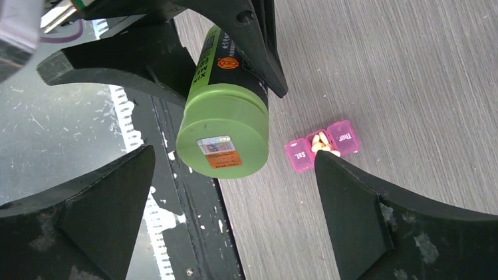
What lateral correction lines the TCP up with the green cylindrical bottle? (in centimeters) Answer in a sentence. Measured sideways from the fingers, the position of the green cylindrical bottle is 0.4 cm to the left.
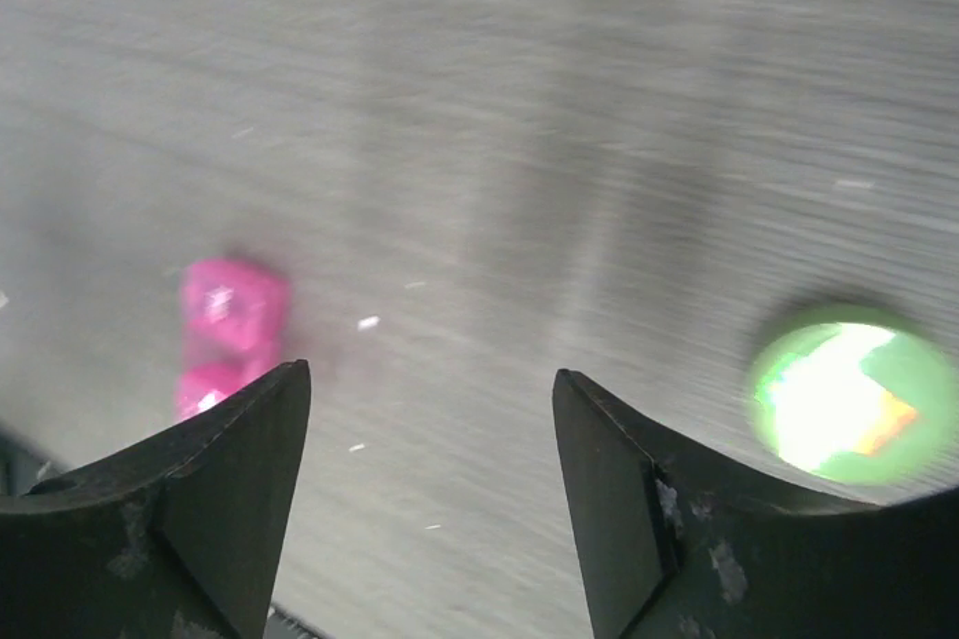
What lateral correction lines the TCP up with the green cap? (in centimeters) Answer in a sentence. Measured sideways from the fingers, the position of the green cap is 11.8 cm to the right.
